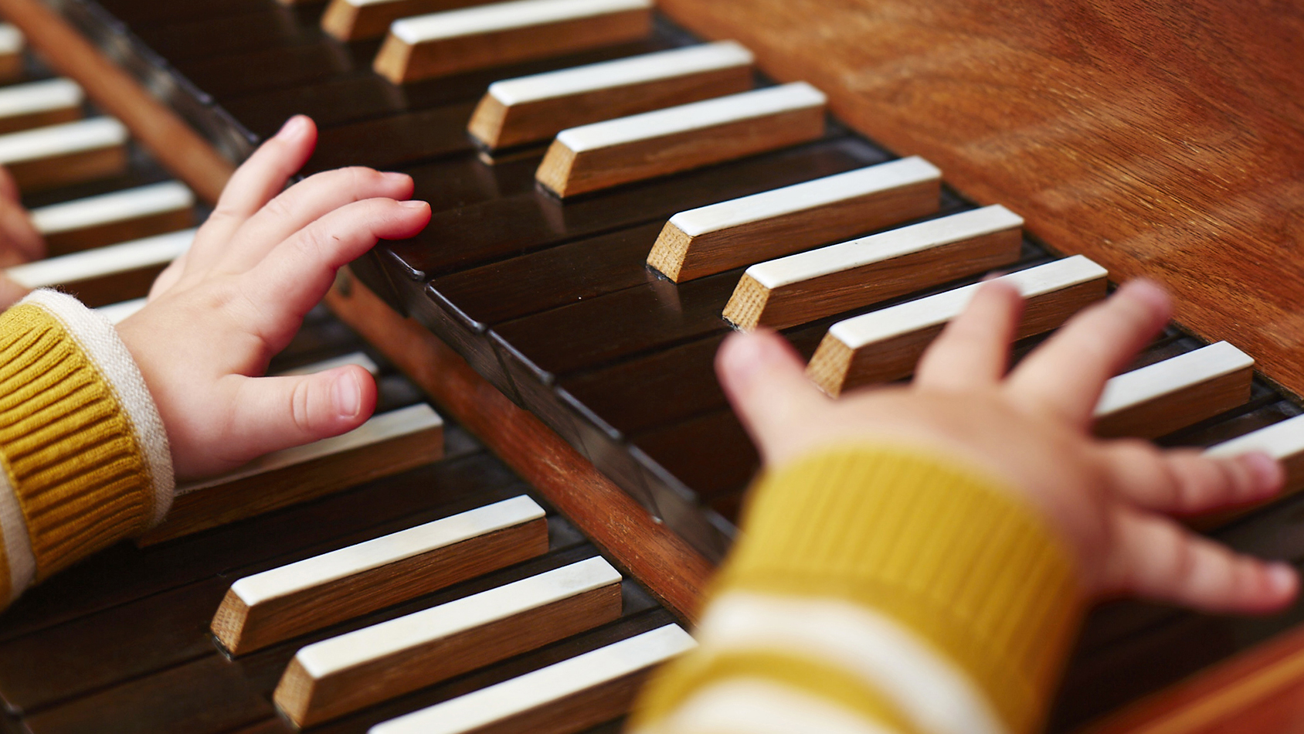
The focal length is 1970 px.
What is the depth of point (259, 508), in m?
0.481
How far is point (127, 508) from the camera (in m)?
0.458
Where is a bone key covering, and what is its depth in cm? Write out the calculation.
Location: (447, 639)
Opposite edges: (273, 696), (619, 582)
Apparent size = sqrt((619 - 273)**2 + (696 - 582)**2) = 364 px
Physical size ~ 8.1 cm
Depth = focal length * physical size / apparent size = 1970 * 8.1 / 364 = 43.8 cm
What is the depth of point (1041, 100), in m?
0.487
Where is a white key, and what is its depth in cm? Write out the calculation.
Location: (113, 208)
Opposite edges: (33, 222), (191, 193)
Apparent size = sqrt((191 - 33)**2 + (222 - 193)**2) = 161 px
Physical size ~ 4.8 cm
Depth = focal length * physical size / apparent size = 1970 * 4.8 / 161 = 58.7 cm
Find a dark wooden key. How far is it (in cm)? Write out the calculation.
Location: (606, 208)
Opposite edges: (388, 256), (884, 154)
Apparent size = sqrt((884 - 388)**2 + (256 - 154)**2) = 506 px
Physical size ~ 12.9 cm
Depth = focal length * physical size / apparent size = 1970 * 12.9 / 506 = 50.2 cm
